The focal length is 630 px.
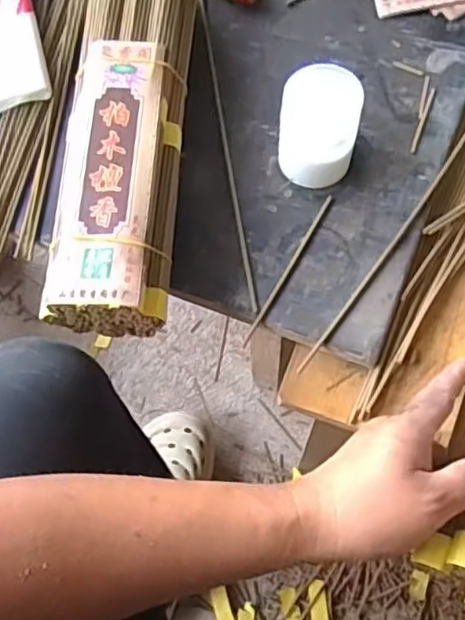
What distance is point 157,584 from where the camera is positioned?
0.321 meters

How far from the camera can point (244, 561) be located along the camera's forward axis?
32.8 centimetres

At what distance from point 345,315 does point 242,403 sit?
0.453 metres

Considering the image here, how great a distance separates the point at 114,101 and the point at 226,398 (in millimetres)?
512

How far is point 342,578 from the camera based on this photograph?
77.3cm

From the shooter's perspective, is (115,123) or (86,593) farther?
(115,123)

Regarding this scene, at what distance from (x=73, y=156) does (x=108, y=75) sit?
65 millimetres

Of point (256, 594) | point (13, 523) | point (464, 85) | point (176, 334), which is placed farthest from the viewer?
point (176, 334)

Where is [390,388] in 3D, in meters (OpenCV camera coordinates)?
(0.111, 0.055, 0.439)

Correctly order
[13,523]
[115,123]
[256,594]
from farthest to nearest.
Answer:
[256,594] → [115,123] → [13,523]

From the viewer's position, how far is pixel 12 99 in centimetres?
51.2

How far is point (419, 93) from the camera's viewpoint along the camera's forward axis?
20.28 inches

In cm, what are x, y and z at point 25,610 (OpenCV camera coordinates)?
(-10.3, 14.9, 29.8)

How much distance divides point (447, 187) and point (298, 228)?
12.4 cm

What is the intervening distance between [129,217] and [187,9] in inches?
7.99

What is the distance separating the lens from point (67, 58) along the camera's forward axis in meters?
0.523

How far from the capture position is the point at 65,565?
0.989 ft

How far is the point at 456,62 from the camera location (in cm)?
52.6

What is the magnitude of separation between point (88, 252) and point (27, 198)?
12.0cm

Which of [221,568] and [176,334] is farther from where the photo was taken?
[176,334]

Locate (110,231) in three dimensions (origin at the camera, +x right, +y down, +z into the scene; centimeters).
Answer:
(-7.9, -5.1, 40.8)

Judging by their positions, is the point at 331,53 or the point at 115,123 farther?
the point at 331,53

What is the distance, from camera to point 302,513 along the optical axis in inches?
13.13
